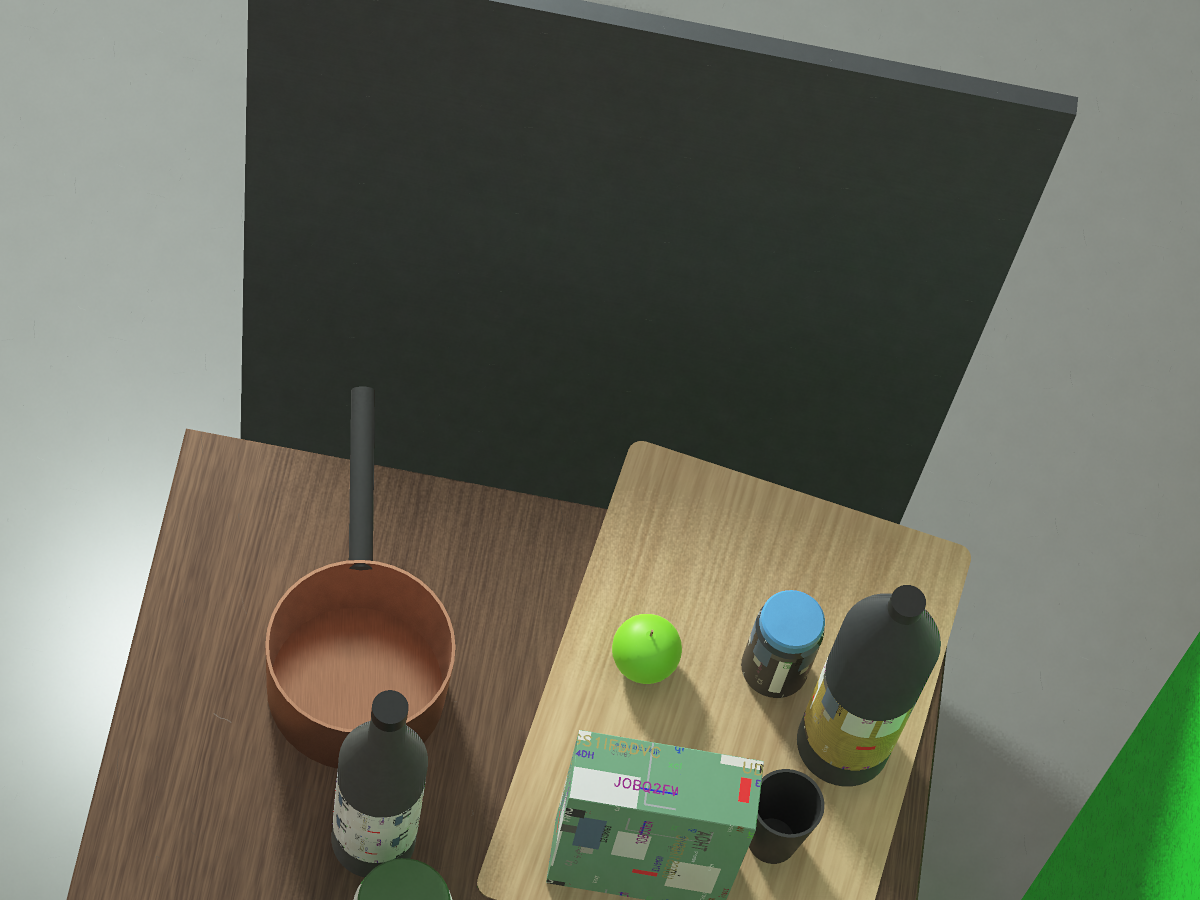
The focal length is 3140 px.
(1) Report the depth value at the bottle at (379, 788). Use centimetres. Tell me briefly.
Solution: Approximately 264cm.
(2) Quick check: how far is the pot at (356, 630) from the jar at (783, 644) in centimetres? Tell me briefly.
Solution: The distance is about 40cm.
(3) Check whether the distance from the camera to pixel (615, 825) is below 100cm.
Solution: No
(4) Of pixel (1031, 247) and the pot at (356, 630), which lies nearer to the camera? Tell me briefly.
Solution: The pot at (356, 630) is in front.
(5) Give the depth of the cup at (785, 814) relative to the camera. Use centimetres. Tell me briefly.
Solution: Around 286cm.
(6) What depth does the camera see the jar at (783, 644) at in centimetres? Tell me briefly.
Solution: Looks like 284cm.
